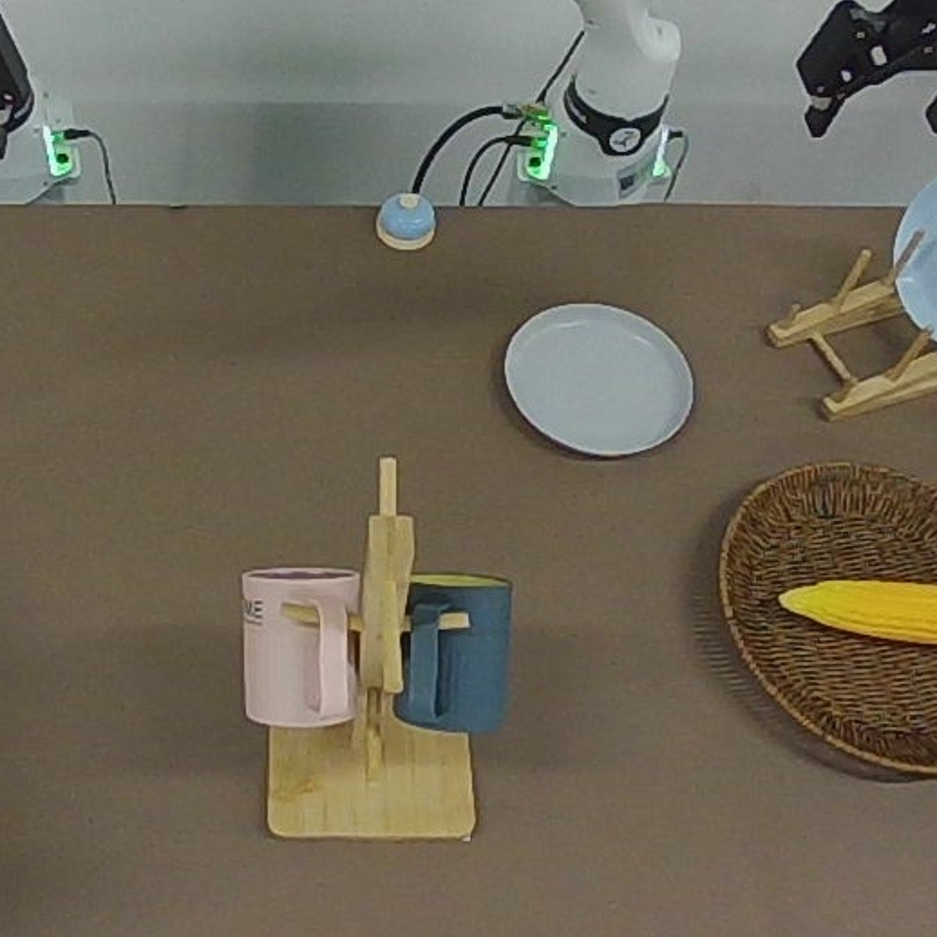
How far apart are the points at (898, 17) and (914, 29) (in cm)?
1.5
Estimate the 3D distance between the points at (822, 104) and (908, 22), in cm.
7.7
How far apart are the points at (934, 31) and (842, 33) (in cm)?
5.9
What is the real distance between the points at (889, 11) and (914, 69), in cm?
4.9
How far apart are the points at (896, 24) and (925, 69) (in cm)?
5.4
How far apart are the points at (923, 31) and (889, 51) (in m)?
0.022
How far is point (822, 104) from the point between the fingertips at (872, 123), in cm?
6.2
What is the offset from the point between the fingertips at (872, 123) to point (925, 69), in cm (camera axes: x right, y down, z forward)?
0.5, -2.1, -6.0
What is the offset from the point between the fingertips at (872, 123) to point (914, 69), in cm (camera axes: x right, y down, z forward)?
-0.3, -2.1, -6.1
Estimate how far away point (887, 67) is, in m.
0.728
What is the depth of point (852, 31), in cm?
70.3
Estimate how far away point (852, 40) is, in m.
0.710
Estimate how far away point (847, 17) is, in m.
0.708
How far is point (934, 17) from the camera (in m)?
0.682
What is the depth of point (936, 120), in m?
0.798
